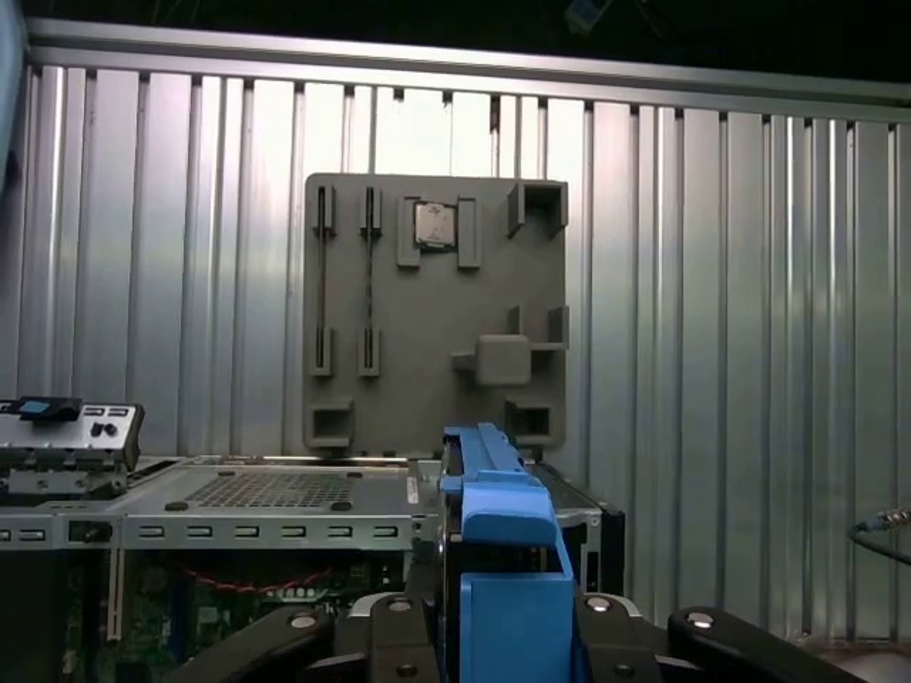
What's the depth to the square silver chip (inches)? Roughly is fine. Approximately 17 inches.
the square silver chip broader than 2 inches No.
